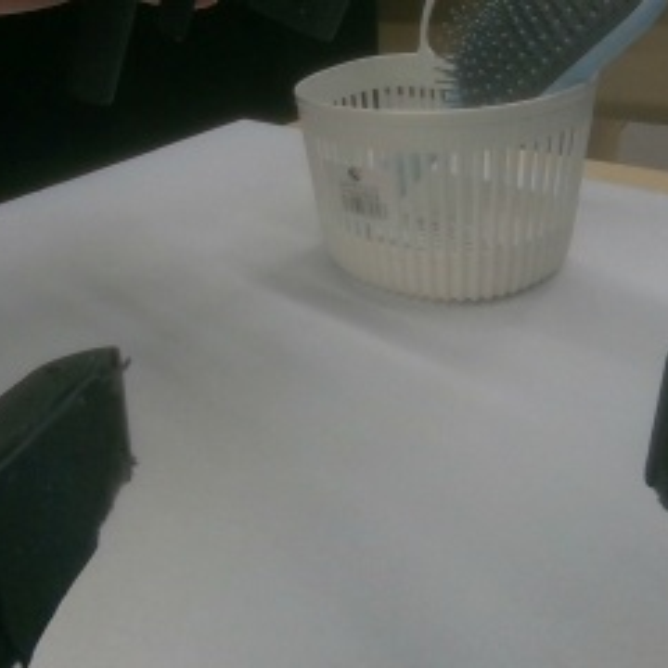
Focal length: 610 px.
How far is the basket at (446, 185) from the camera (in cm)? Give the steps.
True span ~ 14.6 cm
Edge pixels: (300, 127), (580, 176)
Span in the image = sqrt((580 - 300)**2 + (176 - 127)**2) = 284 px
Distance from the camera = focal length * true span / span in the image = 610 * 14.6 / 284 = 31.4 cm
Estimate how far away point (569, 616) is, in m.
0.178
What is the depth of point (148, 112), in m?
0.706
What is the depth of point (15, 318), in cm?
35.5
